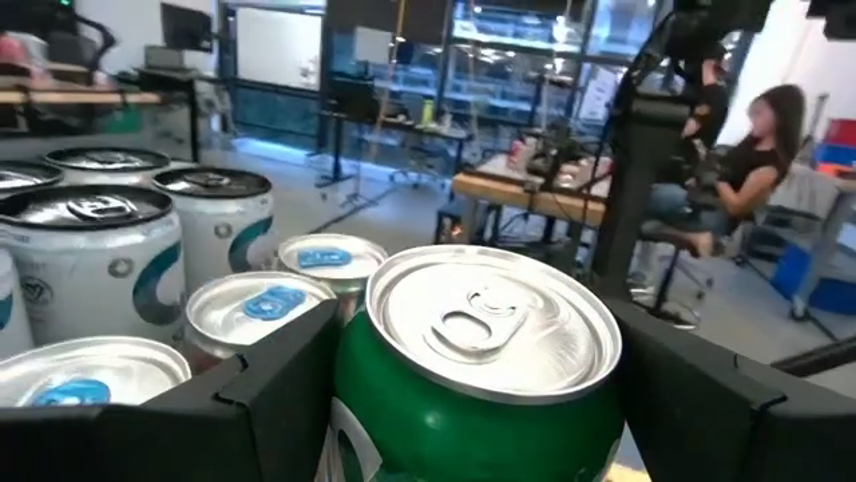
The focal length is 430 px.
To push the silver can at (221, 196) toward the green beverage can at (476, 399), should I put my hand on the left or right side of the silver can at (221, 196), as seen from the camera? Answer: left
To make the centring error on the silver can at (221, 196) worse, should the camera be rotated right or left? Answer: right
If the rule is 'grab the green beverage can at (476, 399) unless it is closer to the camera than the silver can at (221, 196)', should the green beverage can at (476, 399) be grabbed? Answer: no
